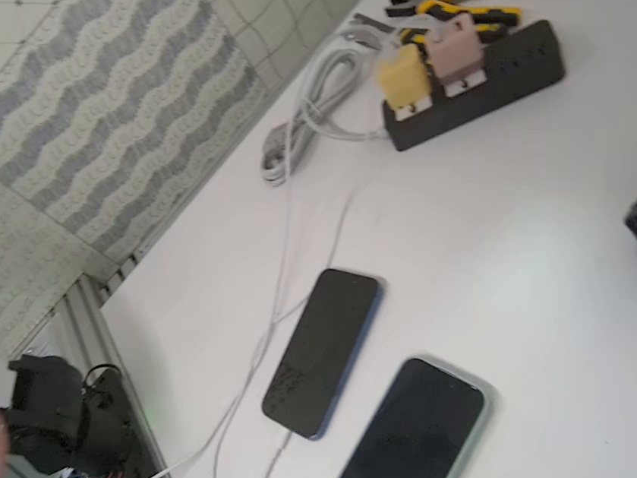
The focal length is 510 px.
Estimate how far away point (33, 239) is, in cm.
73.6
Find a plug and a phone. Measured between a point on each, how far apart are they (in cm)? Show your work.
Plug: pixel (403, 79), depth ≈ 48.5 cm
Phone: pixel (398, 472), depth ≈ 37.8 cm
Offset across the image ≈ 31.3 cm
Depth offset = 48.5 - 37.8 = 10.7 cm
Total distance = √(offset across the image² + depth offset²) = √(31.3² + 10.7²) = 33.1 cm
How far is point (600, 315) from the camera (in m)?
0.354
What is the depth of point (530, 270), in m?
0.397
